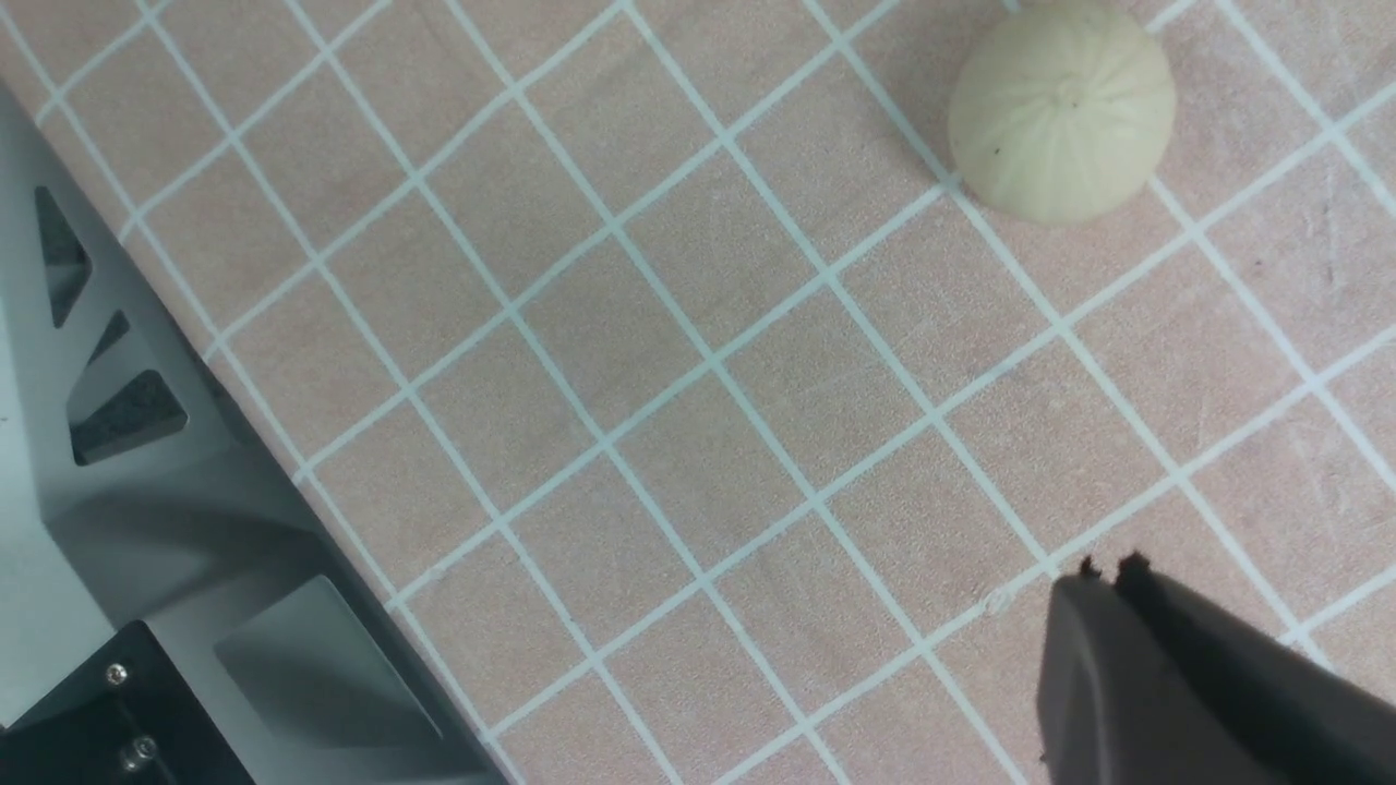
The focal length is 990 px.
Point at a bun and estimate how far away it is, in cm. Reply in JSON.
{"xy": [1060, 110], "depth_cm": 22.5}
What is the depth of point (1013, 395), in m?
0.265
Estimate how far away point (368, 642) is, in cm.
39.2
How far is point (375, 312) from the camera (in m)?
0.297
